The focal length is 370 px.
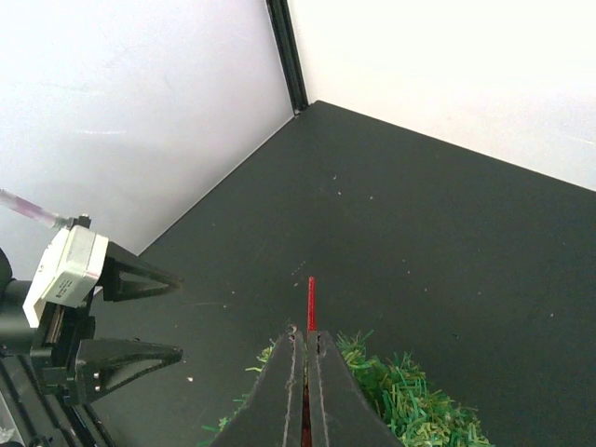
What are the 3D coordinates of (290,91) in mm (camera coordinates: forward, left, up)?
(832, 10, 304)

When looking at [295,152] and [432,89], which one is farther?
[295,152]

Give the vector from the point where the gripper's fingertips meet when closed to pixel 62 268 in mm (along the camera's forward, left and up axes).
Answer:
(128, 146, 6)

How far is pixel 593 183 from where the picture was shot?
21.43 inches

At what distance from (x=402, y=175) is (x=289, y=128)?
28.1cm

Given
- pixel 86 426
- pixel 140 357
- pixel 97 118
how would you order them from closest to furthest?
pixel 140 357 → pixel 86 426 → pixel 97 118

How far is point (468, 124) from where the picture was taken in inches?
24.36

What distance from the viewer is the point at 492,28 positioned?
0.490 m

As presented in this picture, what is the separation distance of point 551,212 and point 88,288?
61.0 cm

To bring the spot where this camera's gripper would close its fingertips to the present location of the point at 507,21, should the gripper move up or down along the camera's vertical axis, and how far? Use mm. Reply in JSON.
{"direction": "up", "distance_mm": 300}

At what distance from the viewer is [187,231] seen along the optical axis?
68.0cm

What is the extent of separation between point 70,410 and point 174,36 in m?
0.590

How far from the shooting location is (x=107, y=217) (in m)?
0.635

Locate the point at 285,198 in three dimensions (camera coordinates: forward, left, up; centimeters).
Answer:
(67.7, 1.6, 4.8)

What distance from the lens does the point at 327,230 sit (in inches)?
24.13

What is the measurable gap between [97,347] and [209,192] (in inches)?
19.82

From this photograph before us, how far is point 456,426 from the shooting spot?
0.228 meters

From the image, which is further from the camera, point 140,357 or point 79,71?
point 79,71

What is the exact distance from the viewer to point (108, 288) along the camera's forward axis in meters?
0.341

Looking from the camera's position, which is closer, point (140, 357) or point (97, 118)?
point (140, 357)

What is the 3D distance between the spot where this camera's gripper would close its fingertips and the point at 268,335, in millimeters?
449

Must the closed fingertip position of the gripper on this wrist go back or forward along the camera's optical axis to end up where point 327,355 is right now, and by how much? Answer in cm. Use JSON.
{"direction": "back", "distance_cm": 1.9}

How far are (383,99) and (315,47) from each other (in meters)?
0.174

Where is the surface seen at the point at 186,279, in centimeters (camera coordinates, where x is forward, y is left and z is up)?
(61.5, 18.2, -9.3)

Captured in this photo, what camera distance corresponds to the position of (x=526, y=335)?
451 mm

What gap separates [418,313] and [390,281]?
2.36 inches

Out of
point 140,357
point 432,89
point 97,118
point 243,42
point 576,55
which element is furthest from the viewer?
point 243,42
